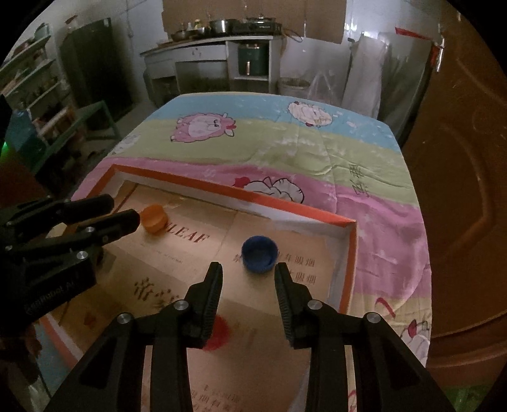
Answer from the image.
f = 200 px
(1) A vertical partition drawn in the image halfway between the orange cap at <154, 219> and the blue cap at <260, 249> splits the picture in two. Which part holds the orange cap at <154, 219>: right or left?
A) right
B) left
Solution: B
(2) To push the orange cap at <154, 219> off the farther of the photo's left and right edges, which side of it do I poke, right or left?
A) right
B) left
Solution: B
